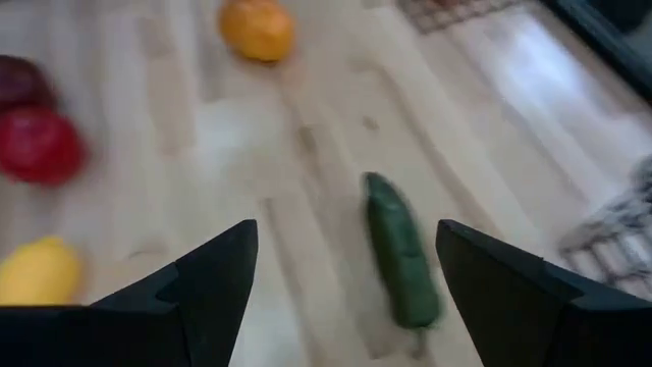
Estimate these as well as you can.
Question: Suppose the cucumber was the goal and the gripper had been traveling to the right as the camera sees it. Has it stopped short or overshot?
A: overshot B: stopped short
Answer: B

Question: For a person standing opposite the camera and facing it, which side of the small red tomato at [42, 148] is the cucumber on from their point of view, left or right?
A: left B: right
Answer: A

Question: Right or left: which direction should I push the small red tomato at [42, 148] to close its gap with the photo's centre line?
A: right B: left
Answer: A

